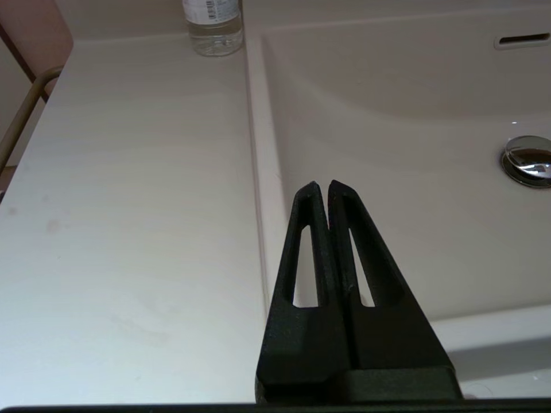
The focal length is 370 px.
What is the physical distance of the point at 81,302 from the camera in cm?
28.6

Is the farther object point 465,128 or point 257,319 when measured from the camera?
point 465,128

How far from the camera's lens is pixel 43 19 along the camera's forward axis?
1.624 ft

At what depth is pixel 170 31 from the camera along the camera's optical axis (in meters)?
0.506

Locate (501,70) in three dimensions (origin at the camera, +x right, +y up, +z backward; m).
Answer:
(0.265, 0.160, -0.423)

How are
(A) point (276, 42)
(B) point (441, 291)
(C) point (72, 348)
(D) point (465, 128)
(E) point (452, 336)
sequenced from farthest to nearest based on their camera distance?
1. (D) point (465, 128)
2. (A) point (276, 42)
3. (B) point (441, 291)
4. (C) point (72, 348)
5. (E) point (452, 336)

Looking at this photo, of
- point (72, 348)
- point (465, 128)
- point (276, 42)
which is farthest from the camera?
point (465, 128)

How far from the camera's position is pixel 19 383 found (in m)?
0.252

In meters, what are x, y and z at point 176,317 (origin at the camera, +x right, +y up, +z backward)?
(-0.072, -0.081, -0.273)

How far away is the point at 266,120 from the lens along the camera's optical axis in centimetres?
29.2

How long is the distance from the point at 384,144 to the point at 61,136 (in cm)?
35.2

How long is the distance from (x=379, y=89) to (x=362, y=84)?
0.022m

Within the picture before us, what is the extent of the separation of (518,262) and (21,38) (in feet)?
2.173

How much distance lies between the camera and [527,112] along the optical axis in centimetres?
45.0

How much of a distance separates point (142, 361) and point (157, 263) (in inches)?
2.97

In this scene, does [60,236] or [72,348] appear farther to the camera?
[60,236]

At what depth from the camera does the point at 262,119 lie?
29.4cm

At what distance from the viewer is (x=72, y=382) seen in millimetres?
250

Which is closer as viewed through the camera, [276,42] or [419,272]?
[419,272]

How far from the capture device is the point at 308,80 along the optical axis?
41.7 centimetres

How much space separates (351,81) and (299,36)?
78 millimetres

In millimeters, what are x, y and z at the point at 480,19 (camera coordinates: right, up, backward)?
(219, 201, -389)

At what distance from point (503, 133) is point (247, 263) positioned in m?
0.363
